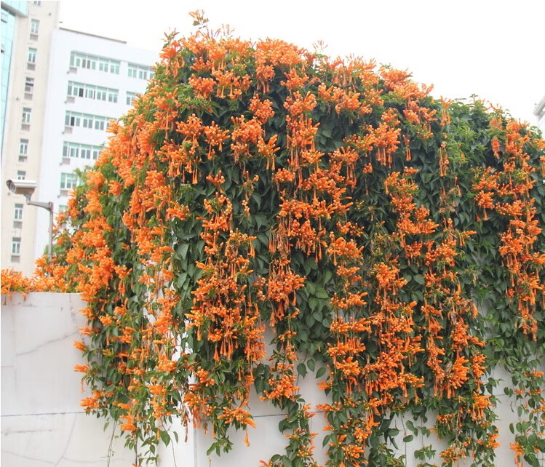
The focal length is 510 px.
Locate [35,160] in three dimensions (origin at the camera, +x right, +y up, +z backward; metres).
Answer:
(-11.70, 3.61, -24.91)

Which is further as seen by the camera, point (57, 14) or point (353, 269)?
point (57, 14)

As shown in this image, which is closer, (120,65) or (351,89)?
(351,89)

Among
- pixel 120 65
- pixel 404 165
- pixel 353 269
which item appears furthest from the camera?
pixel 120 65

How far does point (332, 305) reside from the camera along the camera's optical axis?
10.2 feet

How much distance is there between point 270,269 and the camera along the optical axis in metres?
3.06

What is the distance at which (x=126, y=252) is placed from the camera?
3701 mm

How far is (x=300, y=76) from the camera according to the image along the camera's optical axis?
340 centimetres

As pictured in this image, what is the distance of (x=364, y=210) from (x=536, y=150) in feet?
5.97

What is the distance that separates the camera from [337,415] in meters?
3.06

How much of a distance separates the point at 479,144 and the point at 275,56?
1772 mm

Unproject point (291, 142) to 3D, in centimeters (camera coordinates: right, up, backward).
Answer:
(12, 57, -319)

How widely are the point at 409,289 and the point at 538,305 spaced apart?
50.5 inches

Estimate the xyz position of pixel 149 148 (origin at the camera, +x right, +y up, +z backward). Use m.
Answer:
(-0.78, 0.54, -3.20)

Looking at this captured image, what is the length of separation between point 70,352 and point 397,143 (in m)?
2.80

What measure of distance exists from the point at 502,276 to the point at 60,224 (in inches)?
177

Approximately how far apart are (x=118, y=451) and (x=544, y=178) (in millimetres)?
3957

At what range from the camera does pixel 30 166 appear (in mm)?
24875

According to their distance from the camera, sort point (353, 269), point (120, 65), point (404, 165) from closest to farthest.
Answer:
1. point (353, 269)
2. point (404, 165)
3. point (120, 65)

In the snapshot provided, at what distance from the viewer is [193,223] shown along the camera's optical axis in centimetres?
294

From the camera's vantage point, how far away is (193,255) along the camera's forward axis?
2.93m

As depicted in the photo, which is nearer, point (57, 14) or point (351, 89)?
point (351, 89)

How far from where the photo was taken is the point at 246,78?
3168mm
